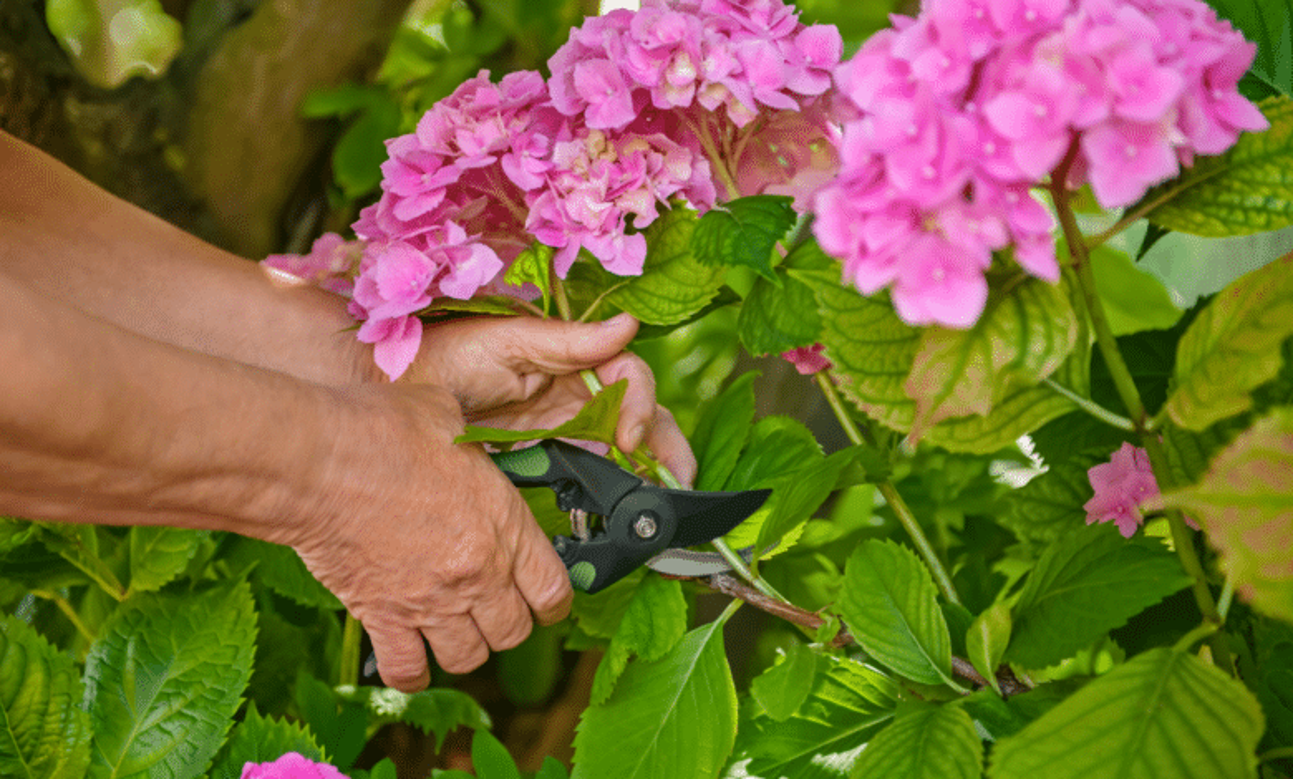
depth from camera for the pruning shears seen at (x=627, y=514)
Measure in millimeters. A rough figure will do.
568
How wide is the pruning shears seen at (x=627, y=514), for grasping purposes in millimeters? A rough figure will do.
53
Where along the depth axis is the large green leaf seen at (x=1088, y=592), counting from the camera in millimeters? A rough figure will do.
457
